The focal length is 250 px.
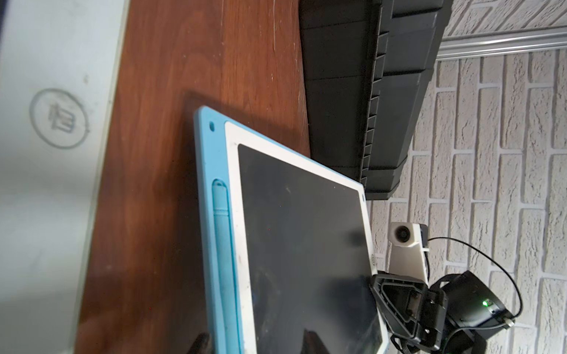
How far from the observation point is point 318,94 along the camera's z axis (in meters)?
0.421

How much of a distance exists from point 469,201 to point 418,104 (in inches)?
15.26

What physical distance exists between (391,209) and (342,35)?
0.485 meters

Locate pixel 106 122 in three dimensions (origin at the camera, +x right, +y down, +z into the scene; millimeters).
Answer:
(-54, -15, 73)

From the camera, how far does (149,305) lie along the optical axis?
0.090 m

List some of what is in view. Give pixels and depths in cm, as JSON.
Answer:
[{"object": "drawing tablet", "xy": [295, 257], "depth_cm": 15.8}]

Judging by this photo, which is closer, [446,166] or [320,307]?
[320,307]

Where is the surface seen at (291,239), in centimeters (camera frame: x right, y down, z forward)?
(0.4, 3.8, 15.8)

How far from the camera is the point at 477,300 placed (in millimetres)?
349

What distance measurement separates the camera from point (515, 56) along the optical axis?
67.3 centimetres

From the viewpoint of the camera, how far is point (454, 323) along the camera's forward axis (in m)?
0.351

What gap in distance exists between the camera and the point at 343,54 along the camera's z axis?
0.367m

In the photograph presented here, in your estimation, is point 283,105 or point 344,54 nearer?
point 283,105

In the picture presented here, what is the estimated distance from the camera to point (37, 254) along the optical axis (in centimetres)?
5.4

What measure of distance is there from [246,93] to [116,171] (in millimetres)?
120

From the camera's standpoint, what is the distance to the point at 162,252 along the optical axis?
9.7cm

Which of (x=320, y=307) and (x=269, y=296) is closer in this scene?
(x=269, y=296)

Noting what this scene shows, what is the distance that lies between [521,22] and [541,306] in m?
0.606
